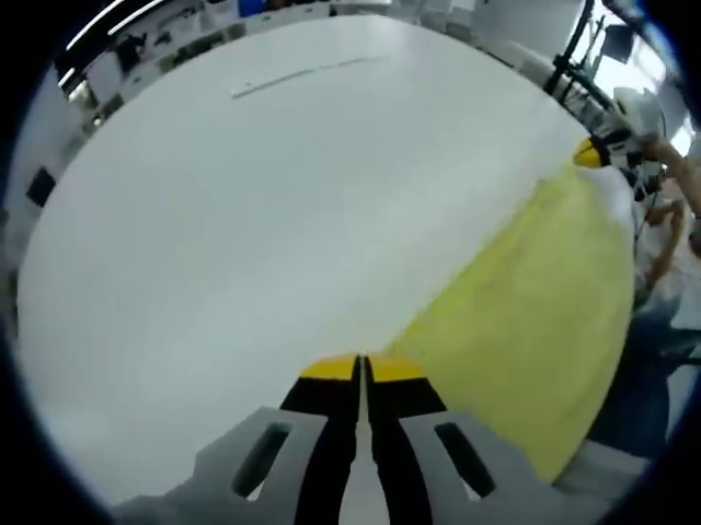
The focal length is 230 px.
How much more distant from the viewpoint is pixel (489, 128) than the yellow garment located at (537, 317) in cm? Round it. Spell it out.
ten centimetres
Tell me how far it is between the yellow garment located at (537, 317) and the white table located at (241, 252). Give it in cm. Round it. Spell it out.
twenty-two centimetres
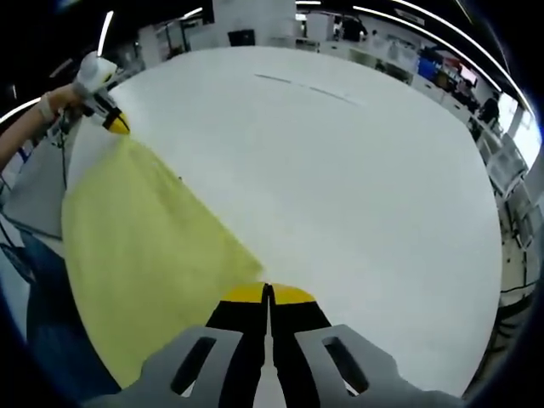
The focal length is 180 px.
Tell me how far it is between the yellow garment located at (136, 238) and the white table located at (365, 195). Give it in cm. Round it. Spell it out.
twenty-four centimetres
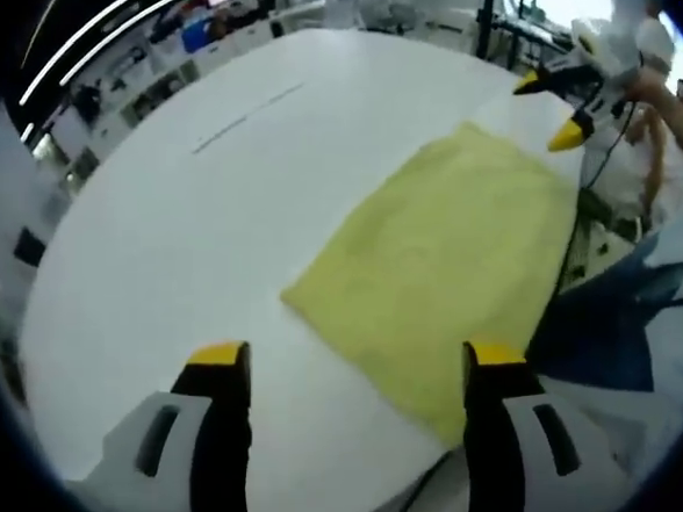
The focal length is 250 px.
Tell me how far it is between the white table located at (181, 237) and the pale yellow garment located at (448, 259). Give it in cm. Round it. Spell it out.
thirty-three centimetres
